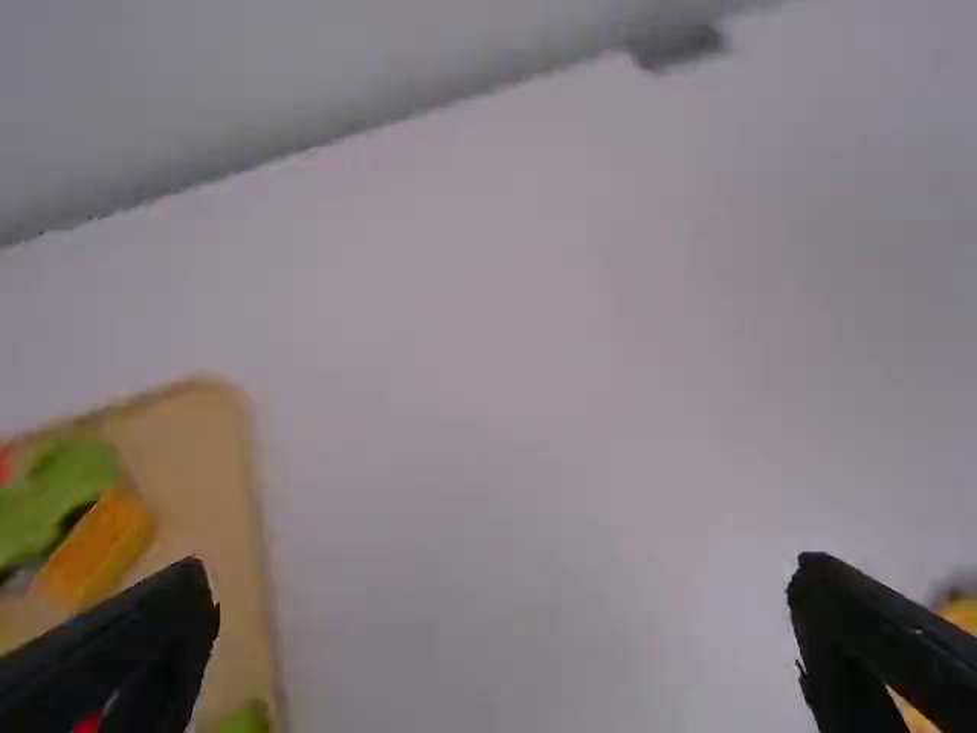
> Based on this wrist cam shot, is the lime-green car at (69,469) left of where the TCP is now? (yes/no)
Yes
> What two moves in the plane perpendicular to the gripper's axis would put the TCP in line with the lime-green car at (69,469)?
Left by 26.6 centimeters and down by 14.0 centimeters
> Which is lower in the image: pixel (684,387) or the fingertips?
The fingertips
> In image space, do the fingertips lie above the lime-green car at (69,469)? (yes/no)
No
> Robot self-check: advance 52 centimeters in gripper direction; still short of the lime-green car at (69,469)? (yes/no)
No
